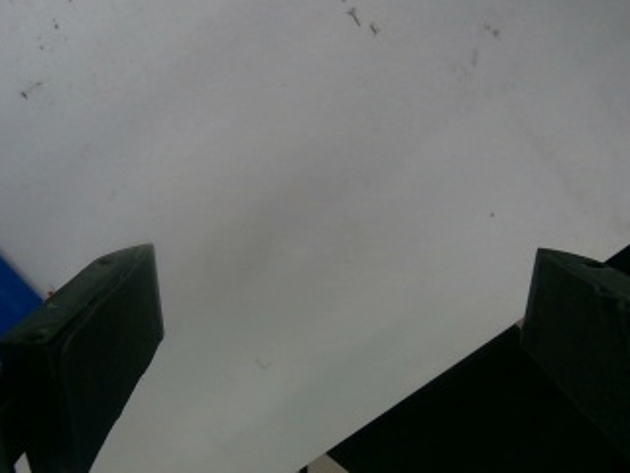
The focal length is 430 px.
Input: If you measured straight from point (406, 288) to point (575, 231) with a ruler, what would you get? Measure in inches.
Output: 3.4
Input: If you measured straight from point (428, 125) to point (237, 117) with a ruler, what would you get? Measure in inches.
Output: 3.3
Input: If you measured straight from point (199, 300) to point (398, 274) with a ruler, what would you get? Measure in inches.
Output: 3.8
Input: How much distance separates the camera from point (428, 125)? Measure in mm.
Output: 193
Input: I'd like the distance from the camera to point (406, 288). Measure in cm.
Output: 20.8
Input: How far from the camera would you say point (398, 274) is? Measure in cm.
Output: 20.6
